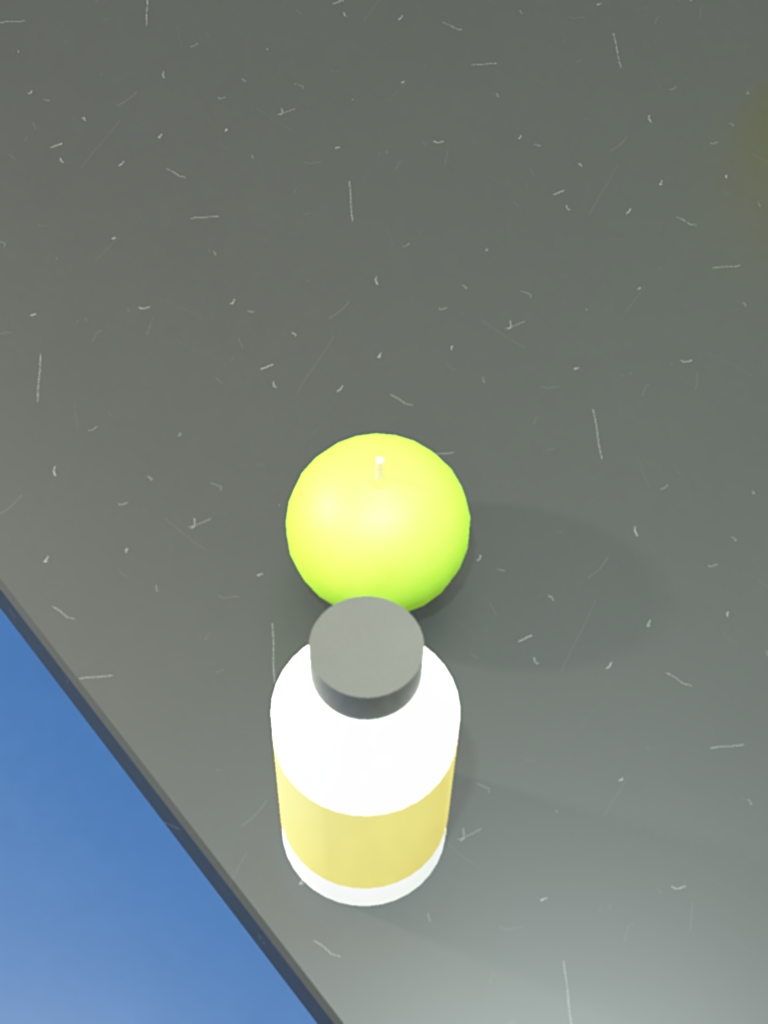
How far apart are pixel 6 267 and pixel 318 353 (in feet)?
0.437

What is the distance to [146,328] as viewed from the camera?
634mm

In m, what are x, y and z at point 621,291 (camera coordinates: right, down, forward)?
(0.095, -0.088, 0.648)

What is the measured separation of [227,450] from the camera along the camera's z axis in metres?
0.603

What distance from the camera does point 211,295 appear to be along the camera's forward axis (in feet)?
2.112

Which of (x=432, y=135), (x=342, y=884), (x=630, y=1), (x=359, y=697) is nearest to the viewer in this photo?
(x=359, y=697)

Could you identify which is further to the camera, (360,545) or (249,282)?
(249,282)

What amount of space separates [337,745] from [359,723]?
0.010m

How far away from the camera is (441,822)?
0.487 metres

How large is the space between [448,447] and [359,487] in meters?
0.087

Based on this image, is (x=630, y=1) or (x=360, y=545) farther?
(x=630, y=1)

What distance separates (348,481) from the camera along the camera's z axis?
20.78 inches

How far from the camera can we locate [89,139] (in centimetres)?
69.0

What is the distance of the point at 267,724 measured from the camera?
0.541 meters

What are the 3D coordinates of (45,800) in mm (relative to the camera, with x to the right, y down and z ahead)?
(-272, 232, 1301)

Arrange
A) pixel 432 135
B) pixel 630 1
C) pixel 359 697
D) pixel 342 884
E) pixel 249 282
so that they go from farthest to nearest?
pixel 630 1 > pixel 432 135 > pixel 249 282 > pixel 342 884 > pixel 359 697

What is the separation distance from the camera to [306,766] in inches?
17.25

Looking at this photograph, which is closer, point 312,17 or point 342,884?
point 342,884

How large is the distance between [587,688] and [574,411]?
0.385 feet

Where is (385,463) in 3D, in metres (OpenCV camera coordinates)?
(0.000, -0.016, 0.531)

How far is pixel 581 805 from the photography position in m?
0.527

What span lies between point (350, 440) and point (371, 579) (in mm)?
51

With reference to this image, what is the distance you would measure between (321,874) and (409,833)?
0.042m
